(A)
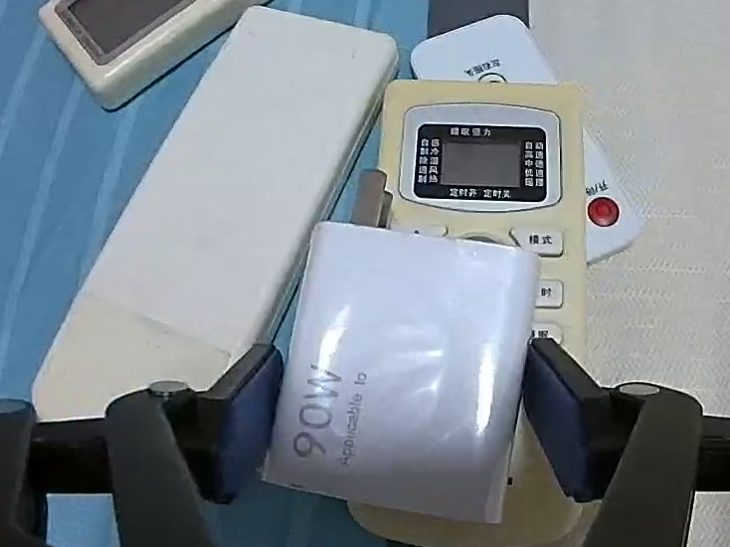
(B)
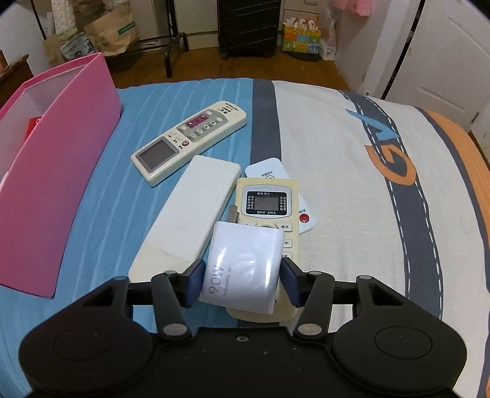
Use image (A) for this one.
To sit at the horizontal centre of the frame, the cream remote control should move right.
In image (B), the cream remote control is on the left.
